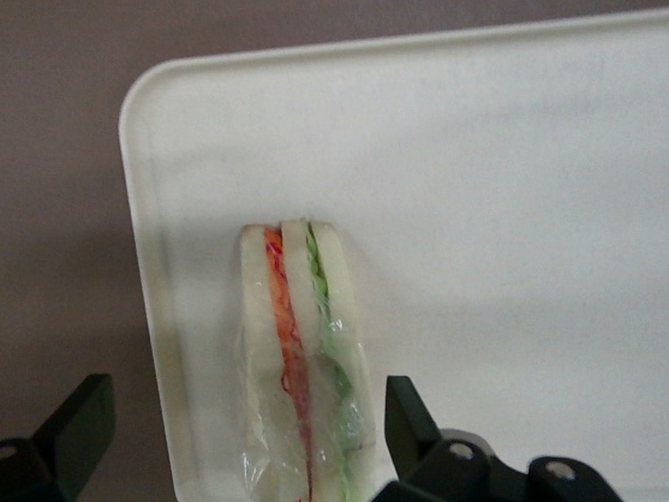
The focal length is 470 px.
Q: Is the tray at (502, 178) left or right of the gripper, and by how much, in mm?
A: Right by 119 mm
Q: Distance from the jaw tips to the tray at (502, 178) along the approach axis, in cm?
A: About 7.7 cm
